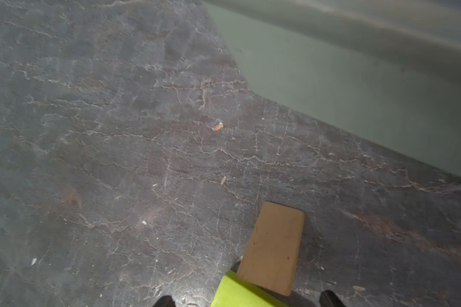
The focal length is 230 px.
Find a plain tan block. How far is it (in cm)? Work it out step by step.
Location: (277, 252)
Edge pixels: (249, 237), (297, 254)
Span in the image = √((297 - 249)² + (254 - 237)²) = 51 px
True span ≈ 3.1 cm
Distance = focal length × true span / span in the image = 230 × 3.1 / 51 = 14.0 cm
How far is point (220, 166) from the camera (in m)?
0.172
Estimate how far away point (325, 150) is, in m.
0.158
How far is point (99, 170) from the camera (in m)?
0.194
